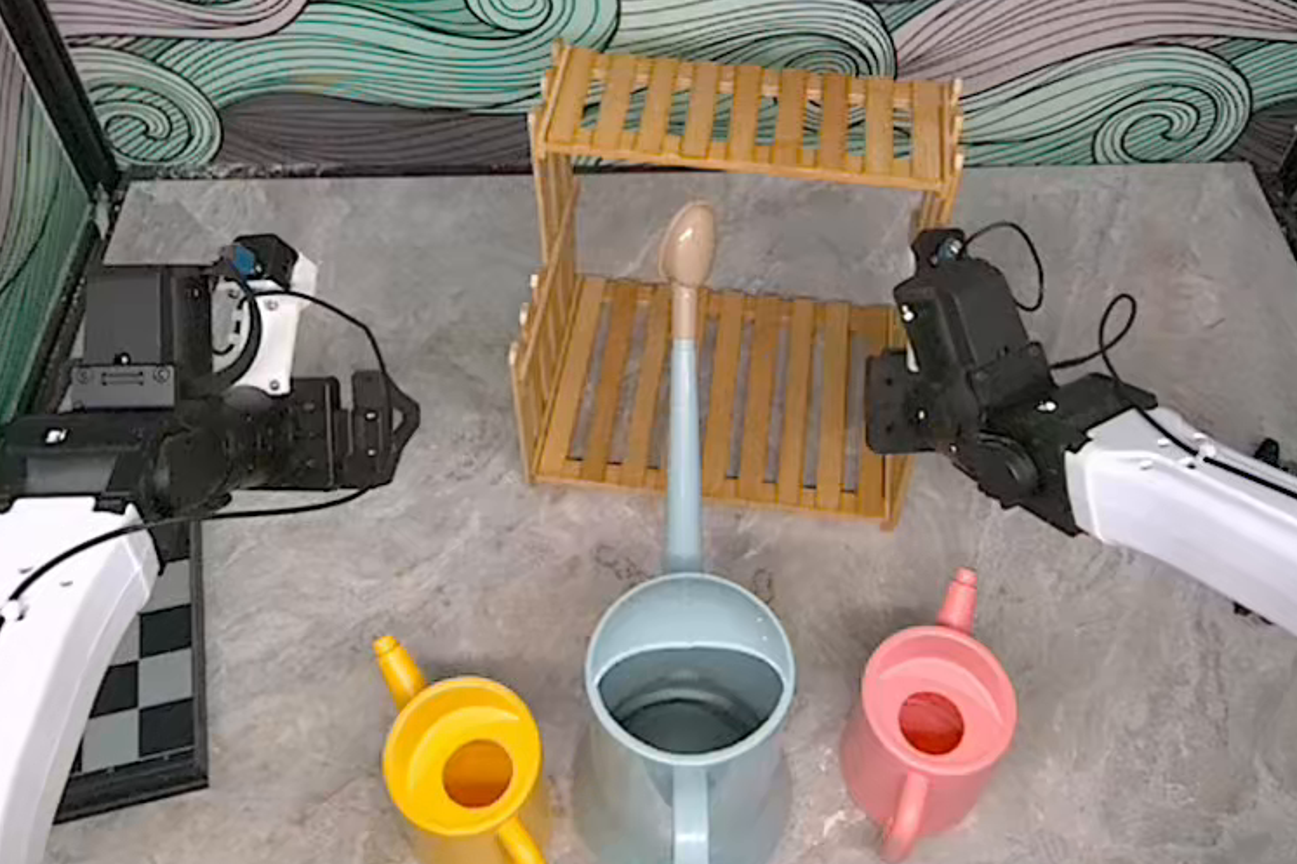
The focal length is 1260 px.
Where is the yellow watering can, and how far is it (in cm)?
(465, 755), 76.9 cm
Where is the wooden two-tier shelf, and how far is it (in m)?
(797, 202), 1.226 m
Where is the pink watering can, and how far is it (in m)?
(937, 704), 0.784 m
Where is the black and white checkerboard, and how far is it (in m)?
(148, 736), 0.847 m
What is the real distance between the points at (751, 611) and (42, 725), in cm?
38.5
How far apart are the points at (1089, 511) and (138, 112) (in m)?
0.972
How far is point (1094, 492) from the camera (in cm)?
62.8
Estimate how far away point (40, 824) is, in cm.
46.0
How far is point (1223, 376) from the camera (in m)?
1.083
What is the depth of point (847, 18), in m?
1.158
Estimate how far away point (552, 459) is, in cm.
100.6
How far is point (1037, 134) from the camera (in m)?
1.240
